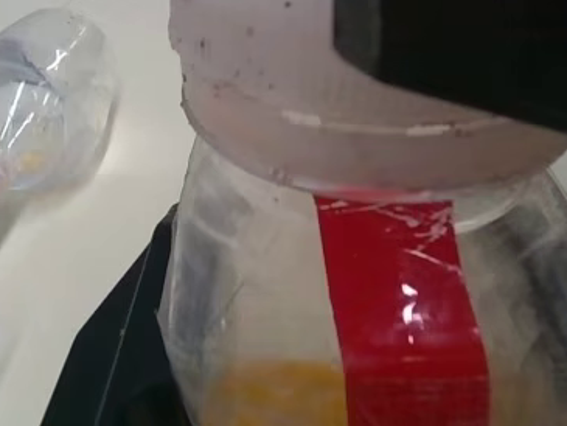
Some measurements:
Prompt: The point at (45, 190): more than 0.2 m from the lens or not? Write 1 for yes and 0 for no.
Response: 1

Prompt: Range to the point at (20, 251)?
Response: 28.3 cm

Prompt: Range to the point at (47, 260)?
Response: 27.7 cm

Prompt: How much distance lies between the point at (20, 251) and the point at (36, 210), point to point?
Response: 2.5 cm

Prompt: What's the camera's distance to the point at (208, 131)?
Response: 5.9 cm

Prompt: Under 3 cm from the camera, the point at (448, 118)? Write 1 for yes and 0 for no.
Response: 0

